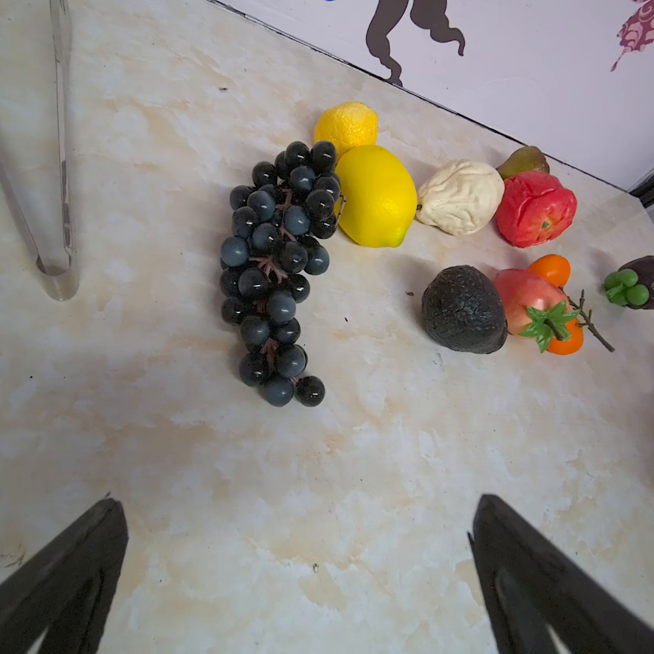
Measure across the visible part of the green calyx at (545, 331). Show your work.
Actual size ≈ 3.7 cm
Edge pixels: (540, 350), (554, 306)
Size in pixels = √((554 - 540)² + (350 - 306)²) = 46 px
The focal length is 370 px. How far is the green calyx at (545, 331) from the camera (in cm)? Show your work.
Distance = focal length · actual size / size in pixels = 370 · 3.7 / 46 = 29.8 cm
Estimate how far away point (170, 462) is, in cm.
19.2
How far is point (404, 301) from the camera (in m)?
0.311
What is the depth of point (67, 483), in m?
0.172
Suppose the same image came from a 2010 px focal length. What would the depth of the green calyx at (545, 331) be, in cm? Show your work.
Distance = focal length · actual size / size in pixels = 2010 · 3.7 / 46 = 161.7 cm
